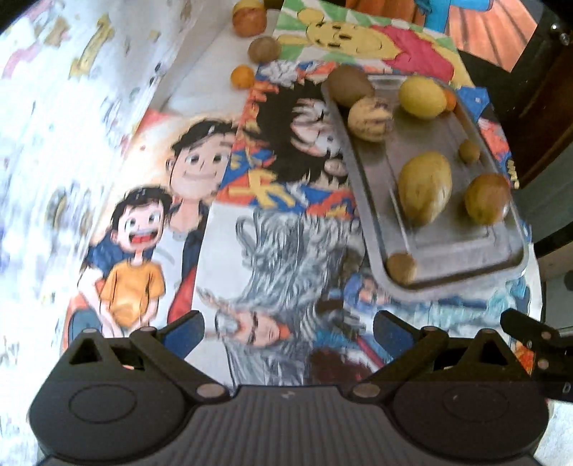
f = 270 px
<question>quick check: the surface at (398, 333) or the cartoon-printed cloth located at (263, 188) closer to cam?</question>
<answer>The surface at (398, 333)</answer>
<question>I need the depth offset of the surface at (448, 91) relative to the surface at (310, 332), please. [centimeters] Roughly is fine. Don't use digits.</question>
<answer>Six centimetres</answer>
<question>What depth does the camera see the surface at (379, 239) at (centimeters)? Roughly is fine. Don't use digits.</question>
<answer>Twenty-three centimetres</answer>
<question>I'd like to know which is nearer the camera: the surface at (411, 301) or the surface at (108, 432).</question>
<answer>The surface at (108, 432)</answer>
